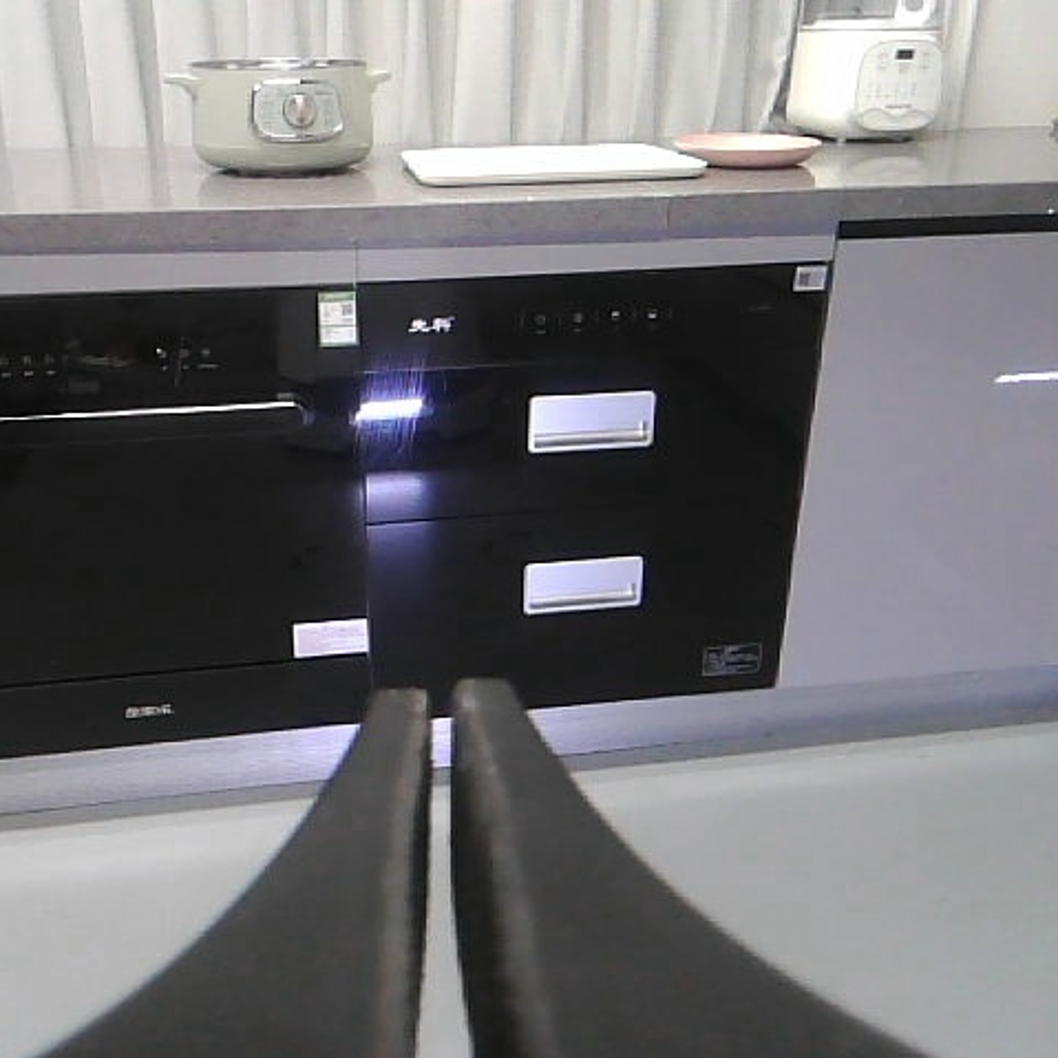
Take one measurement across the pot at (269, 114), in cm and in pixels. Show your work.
Physical size ≈ 23.1 cm
Endpoints: (193, 114), (369, 114)
Size in the image = 369 - 193 = 176 px
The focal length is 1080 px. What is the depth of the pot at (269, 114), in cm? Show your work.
Distance from the camera = focal length * physical size / size in the image = 1080 * 23.1 / 176 = 141.8 cm
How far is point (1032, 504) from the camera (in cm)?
153.5
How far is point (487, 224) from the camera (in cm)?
125.3
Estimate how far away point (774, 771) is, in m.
1.587
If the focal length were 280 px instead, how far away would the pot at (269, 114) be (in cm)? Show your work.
Distance from the camera = focal length * physical size / size in the image = 280 * 23.1 / 176 = 36.8 cm
